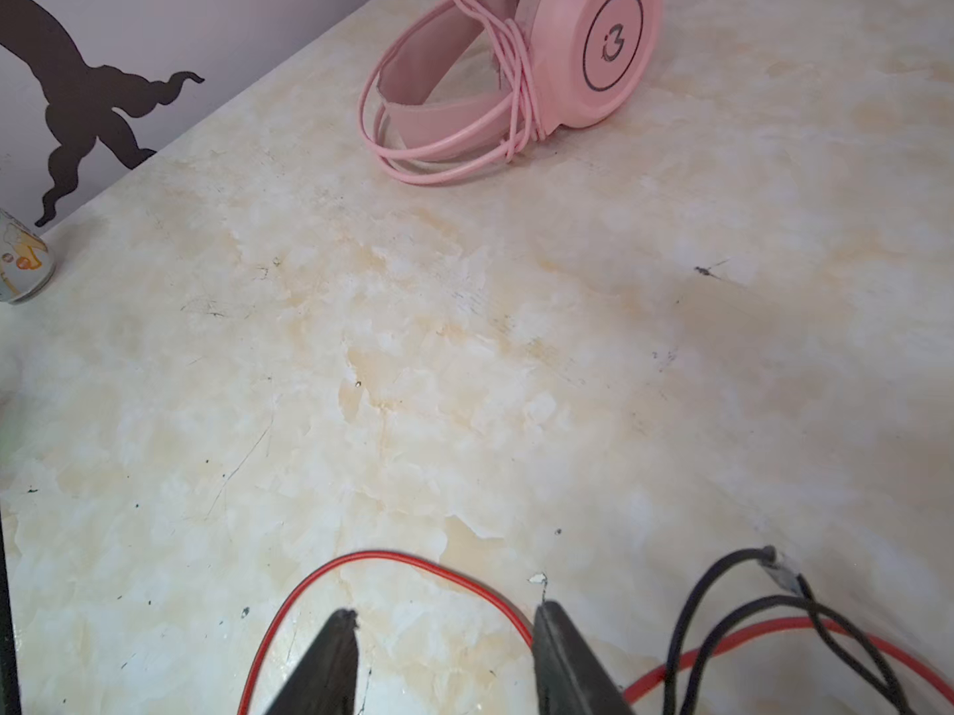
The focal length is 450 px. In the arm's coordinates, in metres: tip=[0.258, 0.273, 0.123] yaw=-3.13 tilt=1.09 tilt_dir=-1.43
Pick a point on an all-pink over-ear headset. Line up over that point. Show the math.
All-pink over-ear headset: at (513, 86)
Going straight down, the gripper lands at: (504, 663)
Offset right in the picture ~ 0.041 m
Offset up in the picture ~ 0.287 m
Picture right, in the arm's axes = (cos(yaw), sin(yaw)) = (cos(-3.13), sin(-3.13)) = (-1.000, -0.012)
Picture up, in the arm's axes = (-sin(yaw), cos(yaw)) = (0.012, -1.000)
Move = offset right * picture right + offset up * picture up = 0.041 * (-1.000, -0.012) + 0.287 * (0.012, -1.000) = (-0.038, -0.287) m
Target = tip + move = (0.258, 0.273) + (-0.038, -0.287) = (0.220, -0.014) m
Length of the move = sqrt((-0.038)**2 + (-0.287)**2) = 0.290 m
Lined up to begin with (within 0.02 m)? 0.290 >= 0.02, so no
